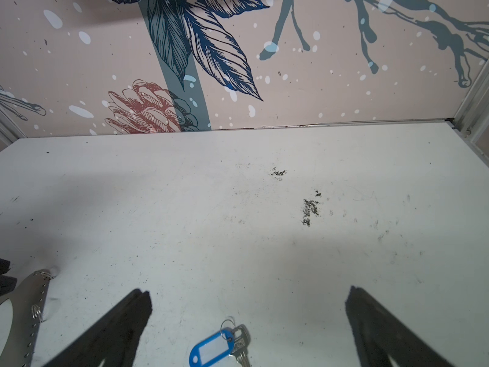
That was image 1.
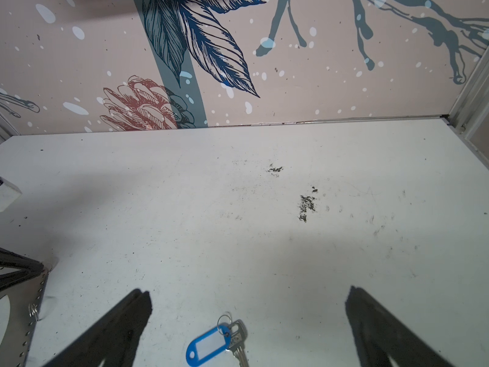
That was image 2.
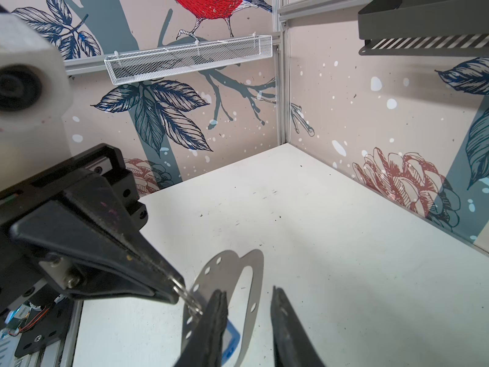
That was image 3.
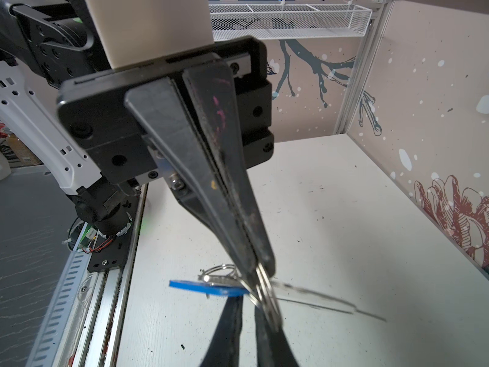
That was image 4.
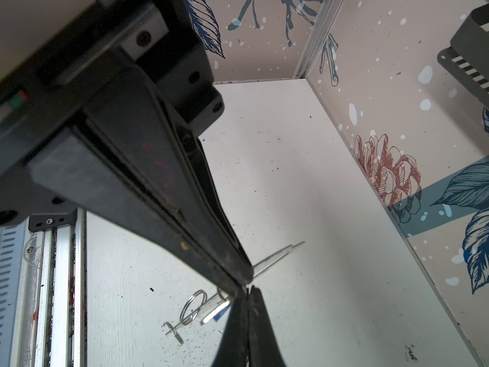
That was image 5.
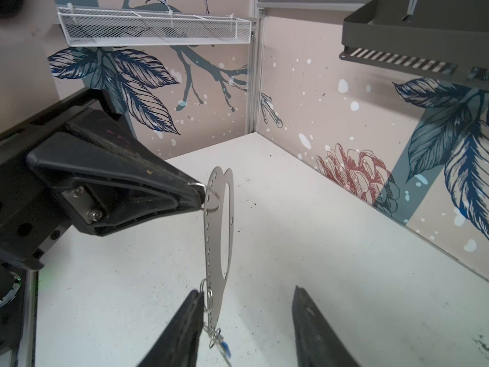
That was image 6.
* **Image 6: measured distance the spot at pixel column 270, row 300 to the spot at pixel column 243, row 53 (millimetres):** 741
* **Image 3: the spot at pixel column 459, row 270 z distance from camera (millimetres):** 363
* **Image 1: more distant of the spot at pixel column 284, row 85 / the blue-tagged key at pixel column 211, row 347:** spot at pixel column 284, row 85
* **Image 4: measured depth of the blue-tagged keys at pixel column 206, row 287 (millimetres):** 90
